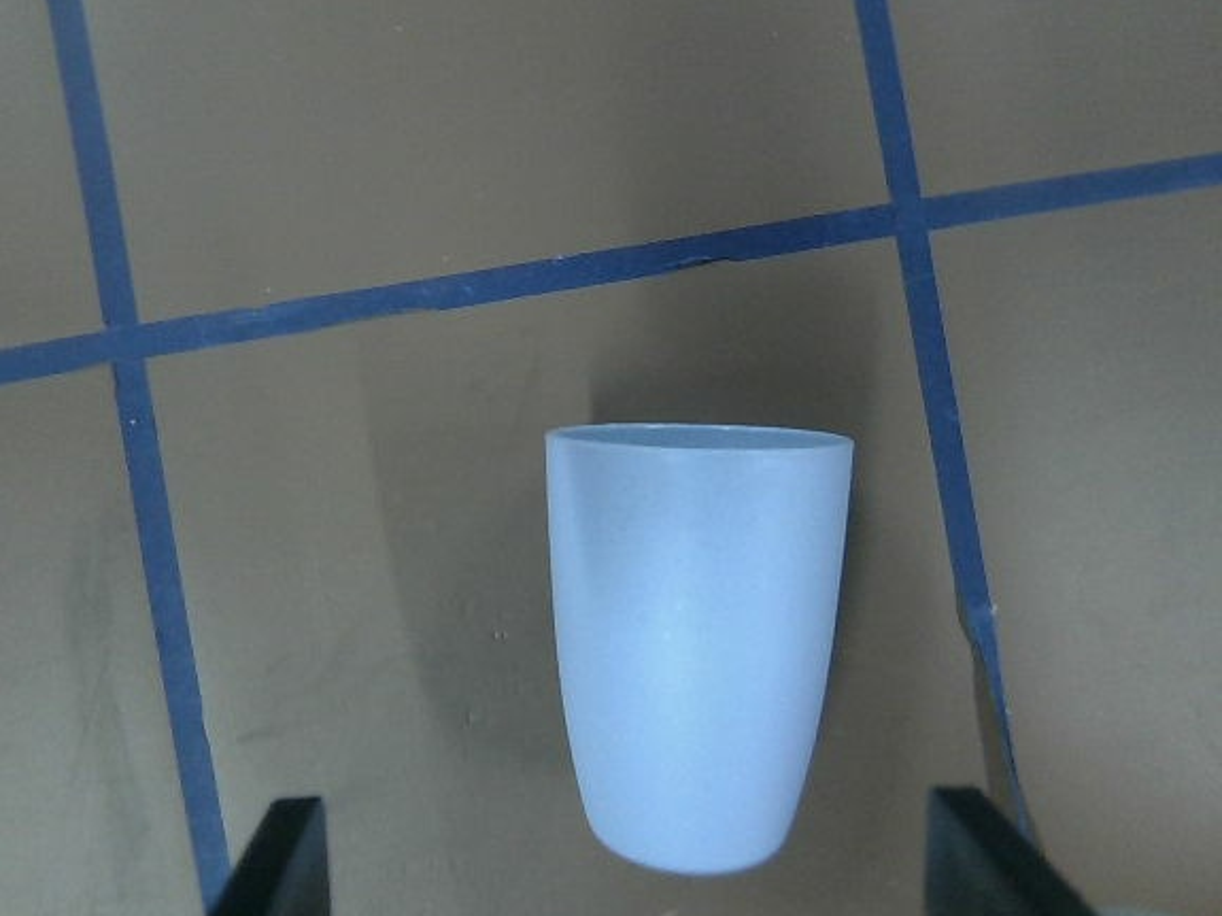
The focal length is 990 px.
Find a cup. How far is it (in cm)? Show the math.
Location: (696, 532)
Endpoints: (557, 648), (829, 648)
Span in the image = 829 - 557 = 272 px
True span ≈ 6.6 cm
Distance from the camera = focal length × true span / span in the image = 990 × 6.6 / 272 = 24.0 cm
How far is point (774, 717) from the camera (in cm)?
23.2
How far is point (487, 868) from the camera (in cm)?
29.2
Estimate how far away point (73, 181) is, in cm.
28.3
